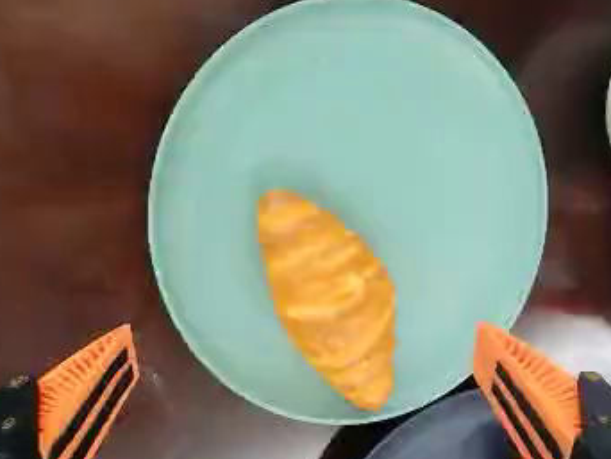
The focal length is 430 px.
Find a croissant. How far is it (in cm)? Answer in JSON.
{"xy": [333, 293], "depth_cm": 22.7}
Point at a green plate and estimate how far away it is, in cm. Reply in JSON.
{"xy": [361, 102], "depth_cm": 25.0}
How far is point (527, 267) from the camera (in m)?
0.290
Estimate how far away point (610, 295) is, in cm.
34.1
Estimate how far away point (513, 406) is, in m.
0.146
